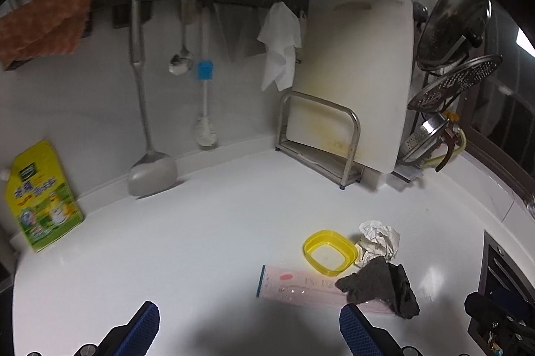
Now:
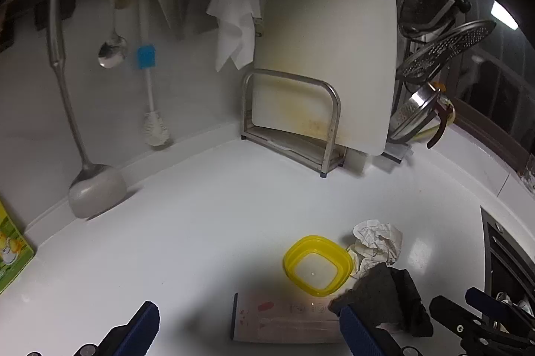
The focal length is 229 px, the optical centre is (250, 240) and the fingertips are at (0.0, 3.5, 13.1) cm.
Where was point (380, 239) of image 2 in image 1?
[380, 235]
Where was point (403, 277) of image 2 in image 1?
[398, 269]
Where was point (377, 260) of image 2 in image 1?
[377, 254]
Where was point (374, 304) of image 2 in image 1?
[372, 283]
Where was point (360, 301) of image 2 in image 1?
[361, 282]
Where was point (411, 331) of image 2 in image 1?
[401, 309]
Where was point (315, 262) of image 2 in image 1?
[328, 251]
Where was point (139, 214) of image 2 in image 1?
[186, 199]
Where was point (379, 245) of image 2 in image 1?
[378, 240]
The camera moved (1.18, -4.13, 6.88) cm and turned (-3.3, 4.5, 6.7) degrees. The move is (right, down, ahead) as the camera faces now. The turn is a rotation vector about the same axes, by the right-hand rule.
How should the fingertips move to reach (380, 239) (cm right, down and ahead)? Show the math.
Same point in image 1: (380, 235)
Lens distortion: too large to triangulate
Depth by eye ≈ 22.1 cm
Right of the camera ≈ 14.2 cm
Down from the camera ≈ -0.2 cm
From the fingertips = (right, down, depth) − fingertips = (14.2, -0.2, 22.1) − (0.0, 3.5, 13.1) = (14.2, -3.7, 9.0) cm
Would closing now pinch that exact spot? no
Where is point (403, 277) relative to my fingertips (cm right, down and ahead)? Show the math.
Same point in image 1: (398, 269)
Lens distortion: too large to triangulate
Depth by eye ≈ 20.2 cm
Right of the camera ≈ 16.4 cm
Down from the camera ≈ 4.0 cm
From the fingertips = (right, down, depth) − fingertips = (16.4, 4.0, 20.2) − (0.0, 3.5, 13.1) = (16.4, 0.5, 7.1) cm
Would closing now pinch that exact spot? no
